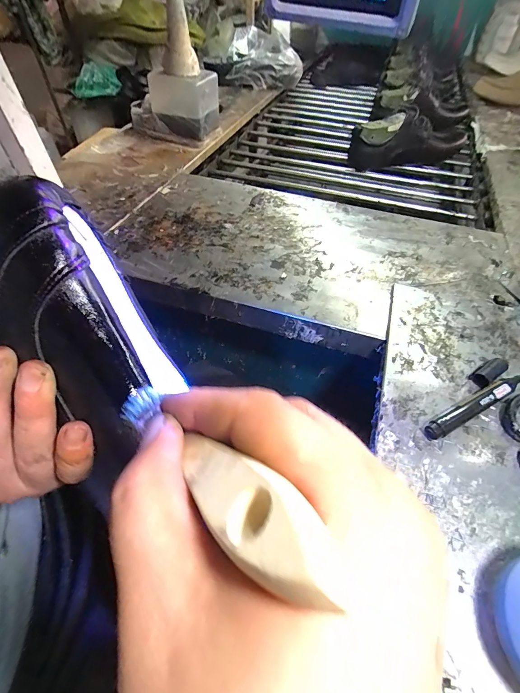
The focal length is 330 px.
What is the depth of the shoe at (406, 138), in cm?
74.9
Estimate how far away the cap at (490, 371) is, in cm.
32.9
